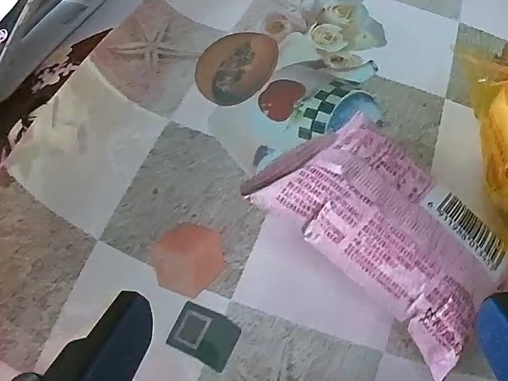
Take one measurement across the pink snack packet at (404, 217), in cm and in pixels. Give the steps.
True size ≈ 4.4 cm
Endpoints: (349, 275), (436, 185)
Apparent size = sqrt((436 - 349)^2 + (275 - 185)^2) = 125 px
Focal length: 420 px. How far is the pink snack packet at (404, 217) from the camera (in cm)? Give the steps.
Distance = focal length * true size / apparent size = 420 * 4.4 / 125 = 14.8 cm
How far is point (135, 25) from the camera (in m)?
0.198
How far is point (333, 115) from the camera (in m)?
0.201
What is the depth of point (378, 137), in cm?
15.6
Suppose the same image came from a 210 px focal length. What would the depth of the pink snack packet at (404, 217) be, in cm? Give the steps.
Distance = focal length * true size / apparent size = 210 * 4.4 / 125 = 7.4 cm
